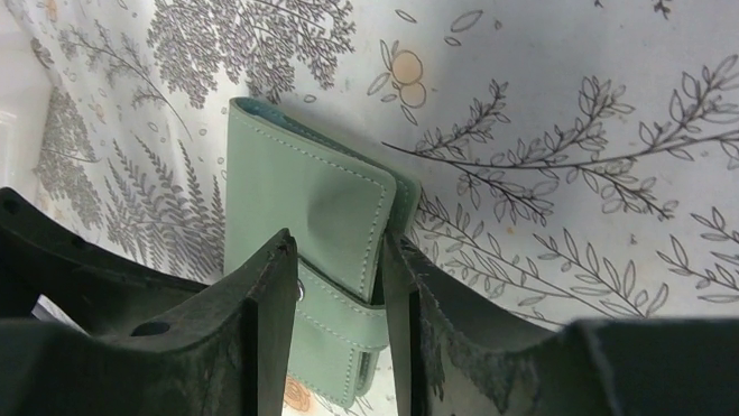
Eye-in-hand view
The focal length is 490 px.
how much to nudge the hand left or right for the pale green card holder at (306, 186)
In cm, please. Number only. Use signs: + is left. +1.1
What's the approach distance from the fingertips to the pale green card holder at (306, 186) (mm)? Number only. 20
